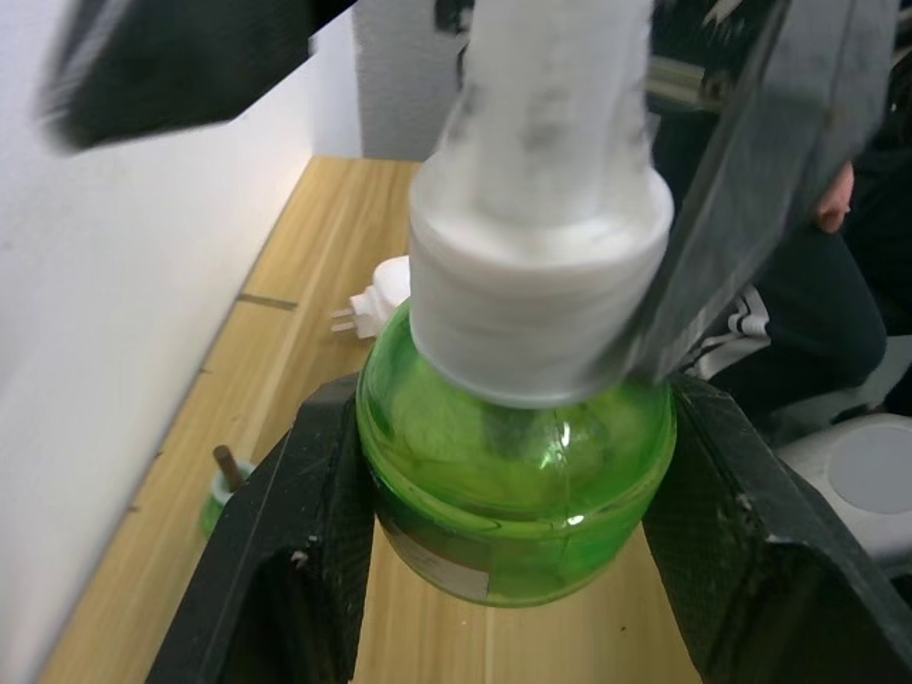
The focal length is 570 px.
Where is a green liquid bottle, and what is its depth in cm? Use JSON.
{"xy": [508, 506], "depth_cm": 6.1}
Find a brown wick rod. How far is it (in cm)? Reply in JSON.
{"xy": [225, 462], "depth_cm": 22.8}
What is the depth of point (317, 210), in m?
0.501
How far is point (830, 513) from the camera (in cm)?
6.0
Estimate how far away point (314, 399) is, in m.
0.075
